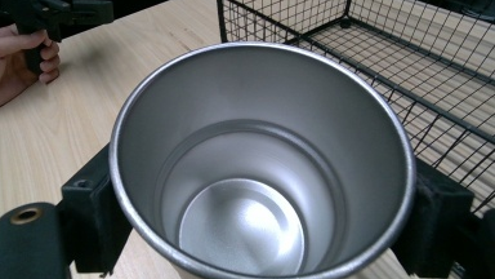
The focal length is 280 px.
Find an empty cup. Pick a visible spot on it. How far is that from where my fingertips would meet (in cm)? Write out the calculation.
Where the fingertips would meet: pixel (243, 144), depth: about 11.2 cm
Empty cup: pixel (258, 167), depth: about 11.5 cm
Ahead = object depth - fingertip depth = 11.5 - 11.2 = 0.3 cm
Right of the fingertips: about 0.6 cm
Down from the fingertips: about 1.0 cm
Distance = sqrt(ahead^2 + right^2 + down^2) = sqrt(0.3^2 + 0.6^2 + 1.0^2) = 1.2 cm
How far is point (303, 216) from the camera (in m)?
0.105
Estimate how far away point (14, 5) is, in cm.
28.3
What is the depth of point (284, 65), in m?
0.089
